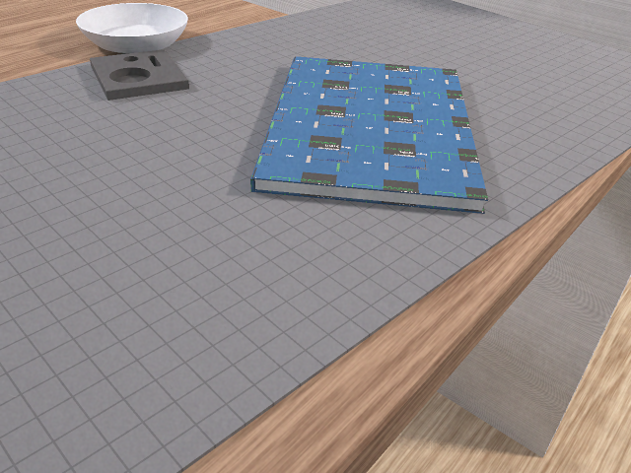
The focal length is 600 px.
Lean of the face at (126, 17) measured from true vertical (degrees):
39
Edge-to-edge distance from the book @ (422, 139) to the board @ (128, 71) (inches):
3.1
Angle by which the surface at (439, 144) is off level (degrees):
0
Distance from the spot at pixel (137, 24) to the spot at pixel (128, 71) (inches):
5.3
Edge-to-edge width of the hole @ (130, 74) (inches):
1.3
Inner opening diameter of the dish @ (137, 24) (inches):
4.0
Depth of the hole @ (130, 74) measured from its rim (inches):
0.3
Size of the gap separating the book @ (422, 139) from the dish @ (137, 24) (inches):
4.5
